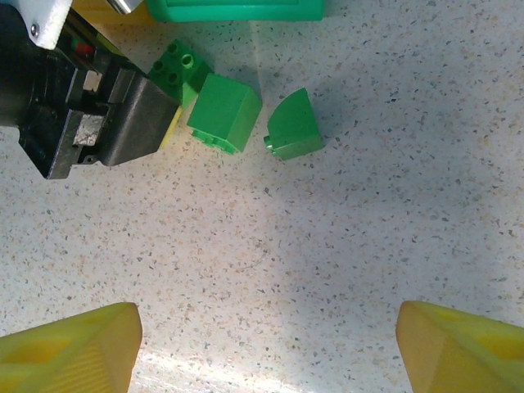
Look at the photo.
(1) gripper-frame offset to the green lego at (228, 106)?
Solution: left: 2.4 cm; up: 3.5 cm; forward: 14.1 cm
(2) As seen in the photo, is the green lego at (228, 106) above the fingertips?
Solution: yes
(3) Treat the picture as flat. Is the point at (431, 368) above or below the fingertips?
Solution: below
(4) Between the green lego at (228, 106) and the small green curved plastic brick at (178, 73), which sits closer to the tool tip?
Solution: the green lego
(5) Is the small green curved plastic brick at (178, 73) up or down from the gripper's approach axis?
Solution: up
